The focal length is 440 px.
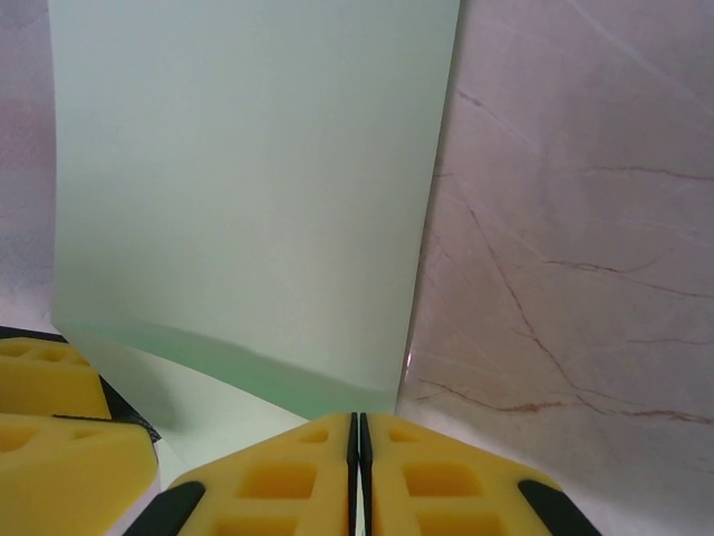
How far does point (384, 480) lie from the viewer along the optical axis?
2.47 inches

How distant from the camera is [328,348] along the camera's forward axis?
0.109 m

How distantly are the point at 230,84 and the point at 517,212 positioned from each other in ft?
0.243

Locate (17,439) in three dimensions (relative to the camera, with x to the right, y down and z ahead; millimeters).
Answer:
(-73, 37, 95)

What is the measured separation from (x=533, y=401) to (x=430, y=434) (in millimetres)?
25

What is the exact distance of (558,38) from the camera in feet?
0.228

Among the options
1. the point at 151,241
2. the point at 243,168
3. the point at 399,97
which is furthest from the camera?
the point at 151,241

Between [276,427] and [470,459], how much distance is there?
2.69 inches

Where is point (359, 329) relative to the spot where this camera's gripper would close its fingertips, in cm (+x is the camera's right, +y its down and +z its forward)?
(0.0, -2.1, 1.2)

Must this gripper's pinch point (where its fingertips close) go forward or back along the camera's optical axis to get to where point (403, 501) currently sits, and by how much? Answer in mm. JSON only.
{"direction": "back", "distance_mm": 35}

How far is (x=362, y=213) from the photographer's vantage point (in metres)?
0.097

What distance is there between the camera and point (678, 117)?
6.4 centimetres

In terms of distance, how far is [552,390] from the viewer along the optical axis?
8.5cm

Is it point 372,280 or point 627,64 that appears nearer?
point 627,64

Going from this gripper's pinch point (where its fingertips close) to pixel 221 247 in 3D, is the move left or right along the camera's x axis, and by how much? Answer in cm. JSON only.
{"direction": "left", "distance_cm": 3.6}

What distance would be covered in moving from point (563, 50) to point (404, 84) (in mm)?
28

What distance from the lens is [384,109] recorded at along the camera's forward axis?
88mm

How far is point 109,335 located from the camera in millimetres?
142

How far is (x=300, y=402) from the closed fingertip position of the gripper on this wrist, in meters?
0.027

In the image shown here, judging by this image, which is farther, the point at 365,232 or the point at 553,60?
the point at 365,232

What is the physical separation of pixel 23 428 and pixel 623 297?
125 mm

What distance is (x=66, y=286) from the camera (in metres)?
0.156

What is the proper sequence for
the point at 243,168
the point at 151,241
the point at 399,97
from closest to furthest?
the point at 399,97 < the point at 243,168 < the point at 151,241

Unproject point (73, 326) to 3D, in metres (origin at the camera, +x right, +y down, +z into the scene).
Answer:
(-0.096, 0.020, 0.150)

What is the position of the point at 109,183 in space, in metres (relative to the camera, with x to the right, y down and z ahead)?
(-0.075, -0.027, 0.135)

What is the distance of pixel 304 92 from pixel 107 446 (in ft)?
0.301
